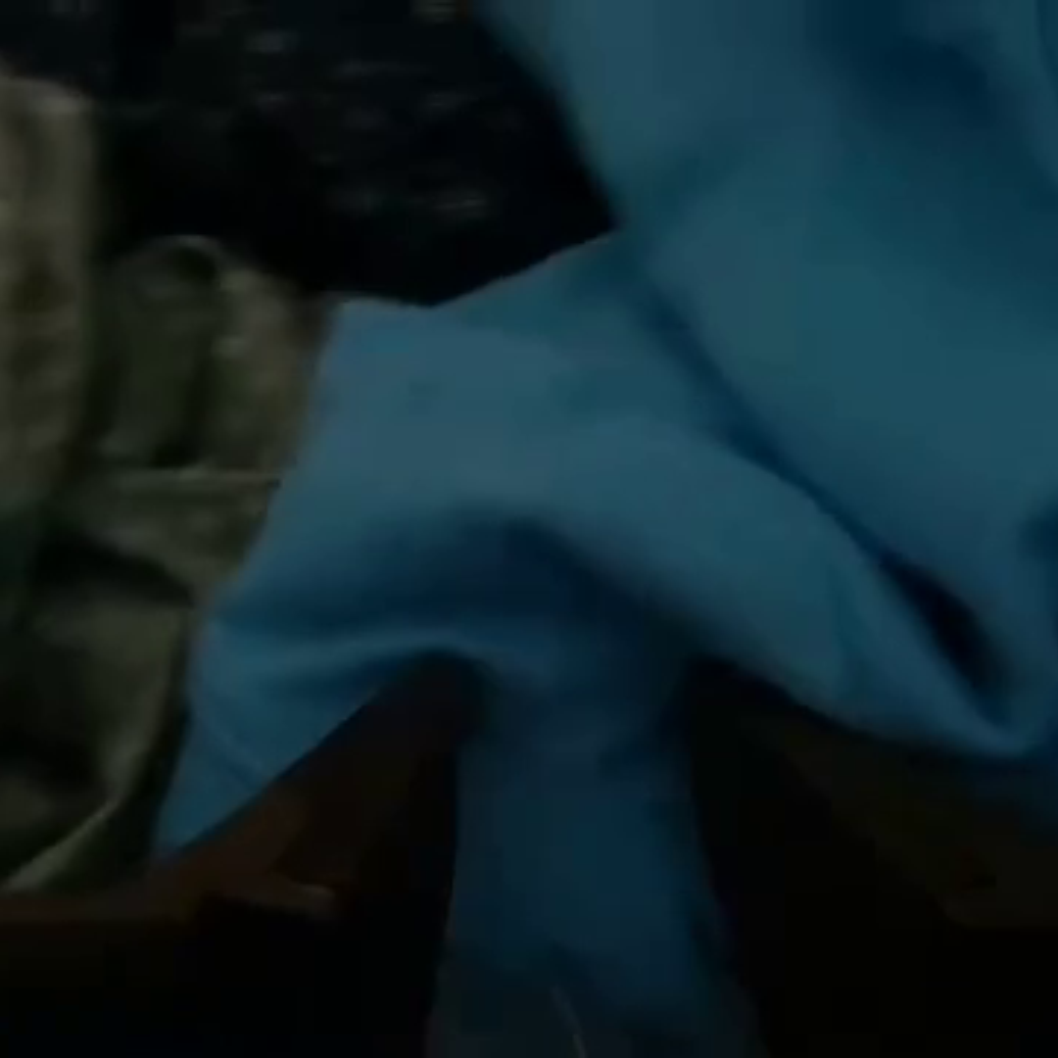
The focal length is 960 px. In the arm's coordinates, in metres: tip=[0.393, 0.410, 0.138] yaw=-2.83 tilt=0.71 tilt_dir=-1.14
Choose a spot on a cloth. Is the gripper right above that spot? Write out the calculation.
Cloth: pixel (562, 739)
Spot straight below the gripper: (598, 704)
Error right in the image ≈ -0.004 m
Error up in the image ≈ -0.005 m
Image right, in the arm's axes = (cos(yaw), sin(yaw)) = (cos(-2.83), sin(-2.83)) = (-0.952, -0.307)
Image up, in the arm's axes = (-sin(yaw), cos(yaw)) = (0.307, -0.952)
Move = error right · image right + error up · image up = -0.004 · (-0.952, -0.307) + (-0.005) · (0.307, -0.952) = (0.002, 0.006) m
Goal = tip + move = (0.393, 0.410) + (0.002, 0.006) = (0.395, 0.416) m
Length of the move = √(0.002² + 0.006²) = 0.006 m
Lined up (within 0.02 m)? 0.006 < 0.02, so yes
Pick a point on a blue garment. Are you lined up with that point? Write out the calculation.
Blue garment: pixel (827, 386)
Spot straight below the gripper: (598, 704)
Error right in the image ≈ 0.024 m
Error up in the image ≈ 0.026 m
Image right, in the arm's axes = (cos(yaw), sin(yaw)) = (cos(-2.83), sin(-2.83)) = (-0.952, -0.307)
Image up, in the arm's axes = (-sin(yaw), cos(yaw)) = (0.307, -0.952)
Move = error right · image right + error up · image up = 0.024 · (-0.952, -0.307) + 0.026 · (0.307, -0.952) = (-0.015, -0.032) m
Goal = tip + move = (0.393, 0.410) + (-0.015, -0.032) = (0.378, 0.378) m
Length of the move = √((-0.015)² + (-0.032)²) = 0.035 m
Lined up (within 0.02 m)? 0.035 ≥ 0.02, so no
